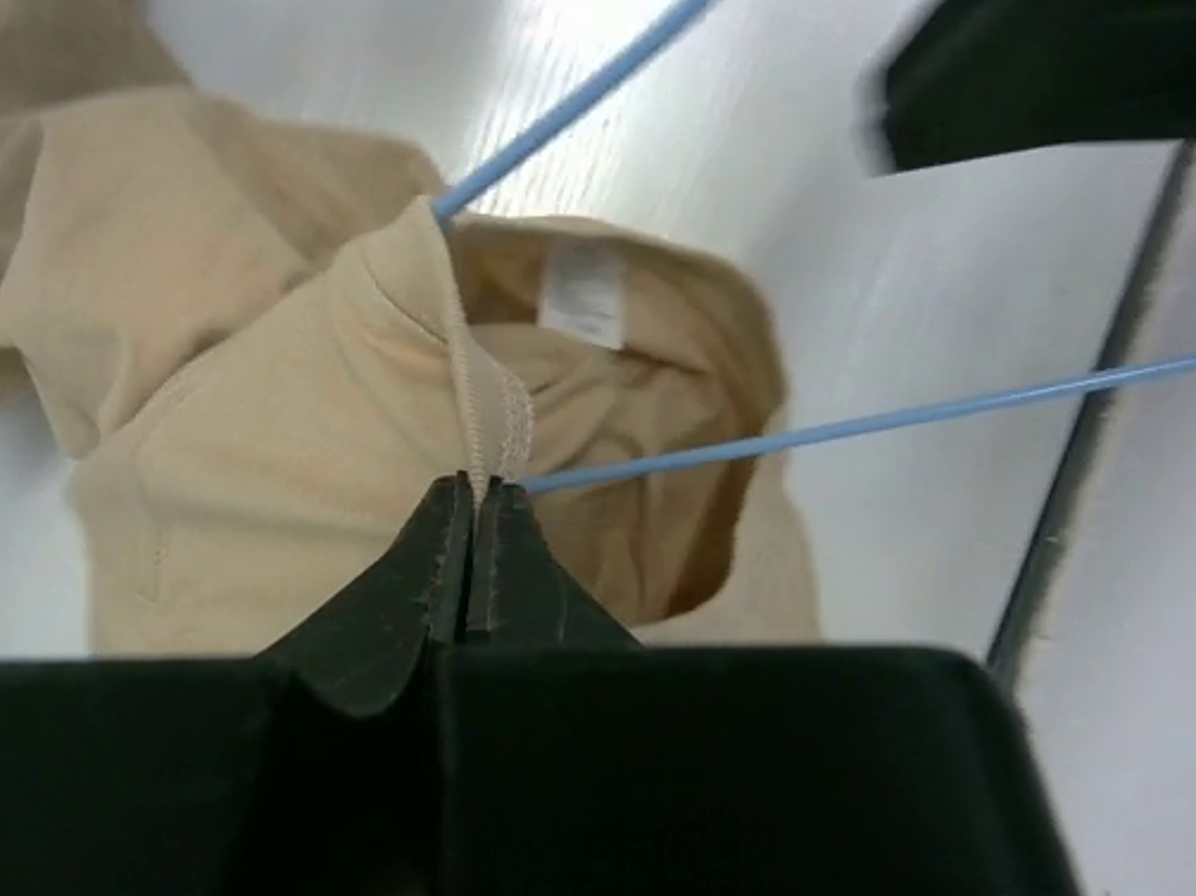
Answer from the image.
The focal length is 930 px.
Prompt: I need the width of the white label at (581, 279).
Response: 2.8 centimeters

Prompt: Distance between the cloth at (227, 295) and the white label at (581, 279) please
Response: 11.6 centimeters

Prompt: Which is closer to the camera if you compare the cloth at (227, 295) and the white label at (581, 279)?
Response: the cloth

